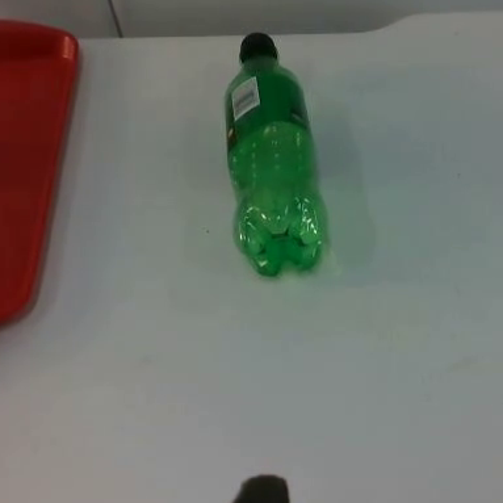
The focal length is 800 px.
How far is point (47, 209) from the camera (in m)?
0.598
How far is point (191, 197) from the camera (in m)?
0.600
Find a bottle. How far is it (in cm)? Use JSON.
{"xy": [281, 217], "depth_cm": 50.8}
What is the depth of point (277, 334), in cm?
50.5
